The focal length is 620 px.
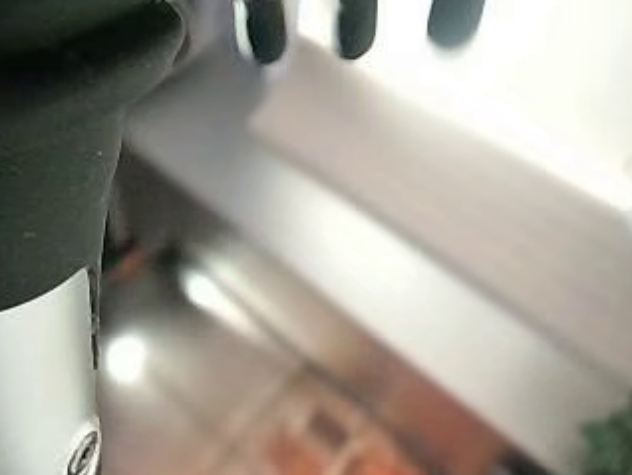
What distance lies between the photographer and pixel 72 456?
9.5 cm

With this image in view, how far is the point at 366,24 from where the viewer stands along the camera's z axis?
8.65 inches

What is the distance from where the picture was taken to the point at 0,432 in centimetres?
8.2

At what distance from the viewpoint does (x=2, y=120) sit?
5.7 centimetres

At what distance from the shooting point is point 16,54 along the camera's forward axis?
0.058 metres

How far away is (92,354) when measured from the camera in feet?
0.315

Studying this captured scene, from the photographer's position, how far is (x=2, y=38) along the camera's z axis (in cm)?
5.6
